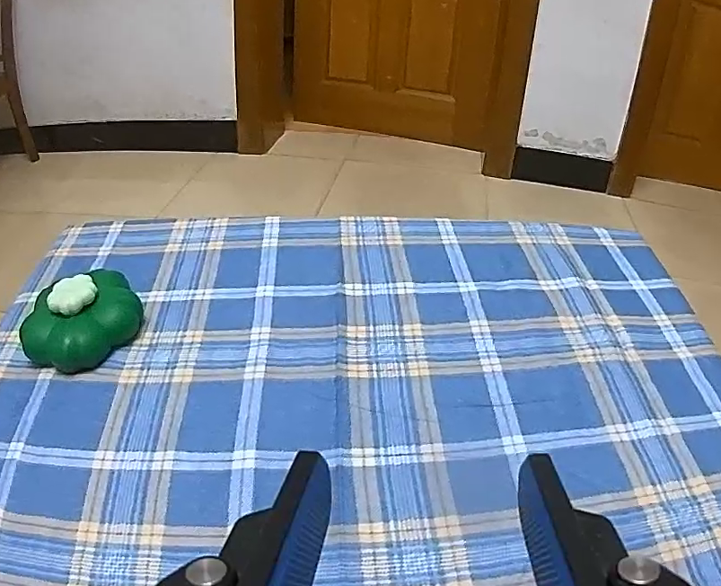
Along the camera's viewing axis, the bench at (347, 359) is 354 mm out.
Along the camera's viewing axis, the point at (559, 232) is 488 mm out.
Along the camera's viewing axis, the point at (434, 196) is 1730 mm out.
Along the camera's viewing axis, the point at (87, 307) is 352 mm out.
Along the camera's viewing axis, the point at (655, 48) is 1477 mm out.
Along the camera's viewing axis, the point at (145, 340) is 366 mm out.
